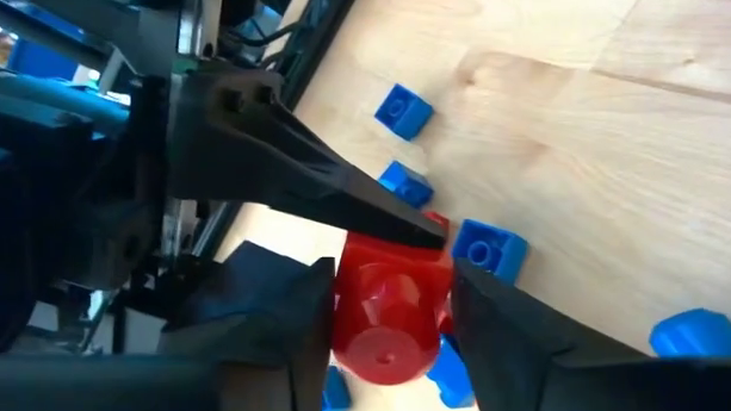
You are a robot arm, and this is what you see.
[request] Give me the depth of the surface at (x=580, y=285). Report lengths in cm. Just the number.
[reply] 19.0
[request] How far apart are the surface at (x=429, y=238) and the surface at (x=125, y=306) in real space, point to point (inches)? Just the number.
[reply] 3.8
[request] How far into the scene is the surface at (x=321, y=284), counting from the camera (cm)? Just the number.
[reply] 8.6
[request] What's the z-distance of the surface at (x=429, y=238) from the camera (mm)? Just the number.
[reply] 119
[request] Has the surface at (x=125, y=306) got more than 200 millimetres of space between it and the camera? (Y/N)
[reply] N
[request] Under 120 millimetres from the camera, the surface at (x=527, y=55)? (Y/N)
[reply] N
